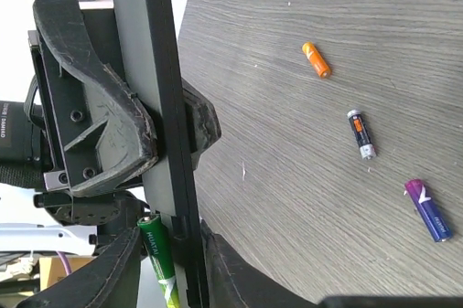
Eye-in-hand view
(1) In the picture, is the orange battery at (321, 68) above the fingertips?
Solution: yes
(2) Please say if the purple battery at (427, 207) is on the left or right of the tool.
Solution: right
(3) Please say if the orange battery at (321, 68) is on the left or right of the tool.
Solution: right
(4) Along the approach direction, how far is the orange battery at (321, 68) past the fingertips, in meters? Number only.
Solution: 0.208
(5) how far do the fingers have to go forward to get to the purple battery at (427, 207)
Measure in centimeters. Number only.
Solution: 5.8
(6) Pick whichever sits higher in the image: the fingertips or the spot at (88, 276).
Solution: the fingertips
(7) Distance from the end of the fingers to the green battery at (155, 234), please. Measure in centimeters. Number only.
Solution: 1.0
